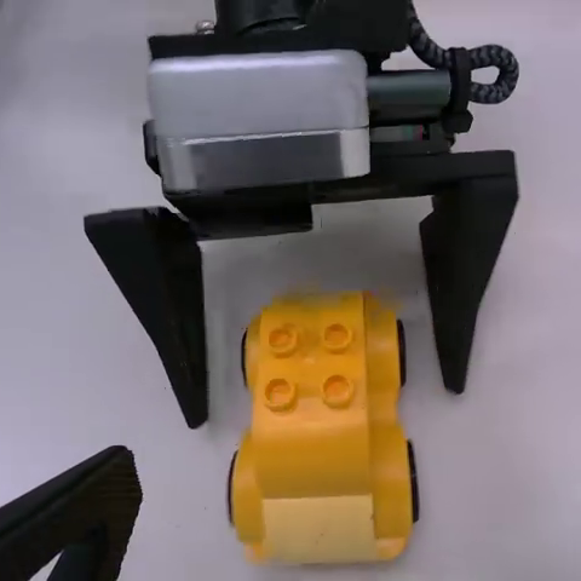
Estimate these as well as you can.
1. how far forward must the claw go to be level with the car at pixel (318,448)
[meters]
That'd be 0.029 meters.
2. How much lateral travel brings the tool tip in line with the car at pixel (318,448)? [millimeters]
12 millimeters left to line up with the car at pixel (318,448).
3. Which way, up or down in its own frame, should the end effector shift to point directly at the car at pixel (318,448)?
For pointing at the car at pixel (318,448), the required vertical shift in the gripper frame is down.
